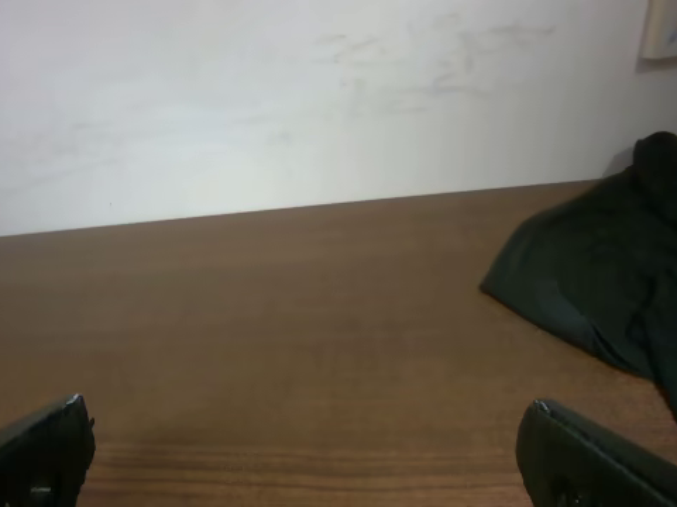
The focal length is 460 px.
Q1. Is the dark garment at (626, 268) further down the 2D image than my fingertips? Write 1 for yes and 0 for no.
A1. 0

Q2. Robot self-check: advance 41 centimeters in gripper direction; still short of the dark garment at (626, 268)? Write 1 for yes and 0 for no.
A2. 0

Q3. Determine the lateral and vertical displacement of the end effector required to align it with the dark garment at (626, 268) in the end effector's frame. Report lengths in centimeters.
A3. right by 28.1 / down by 10.8

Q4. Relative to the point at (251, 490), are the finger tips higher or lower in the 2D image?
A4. higher

